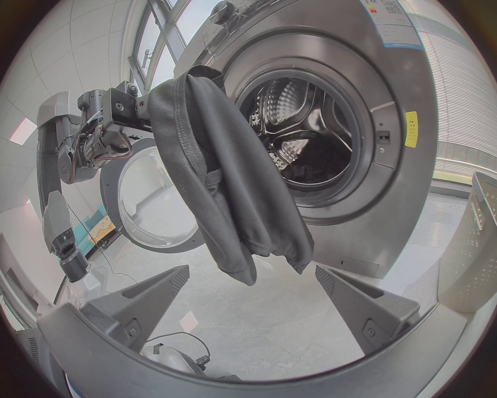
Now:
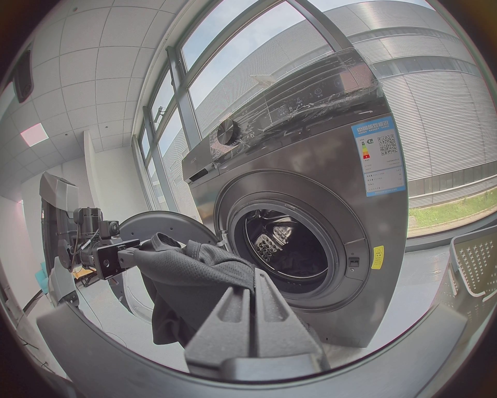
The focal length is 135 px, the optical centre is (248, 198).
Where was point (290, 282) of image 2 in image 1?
[303, 190]
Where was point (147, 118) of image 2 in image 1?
[134, 67]
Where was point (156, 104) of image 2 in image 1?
[142, 49]
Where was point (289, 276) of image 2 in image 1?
[301, 184]
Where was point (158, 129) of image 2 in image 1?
[148, 74]
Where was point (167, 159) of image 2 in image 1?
hidden
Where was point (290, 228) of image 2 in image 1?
[300, 142]
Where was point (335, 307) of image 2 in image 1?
[357, 214]
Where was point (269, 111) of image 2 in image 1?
out of view
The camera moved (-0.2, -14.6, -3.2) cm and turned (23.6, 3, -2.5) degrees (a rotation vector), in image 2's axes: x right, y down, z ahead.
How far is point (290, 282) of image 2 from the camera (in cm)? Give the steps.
Same point in image 1: (303, 190)
Lens distortion: too large to triangulate
Depth: about 40.8 cm
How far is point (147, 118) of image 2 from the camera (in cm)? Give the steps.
Same point in image 1: (134, 67)
Lens distortion: too large to triangulate
Depth: about 218.9 cm
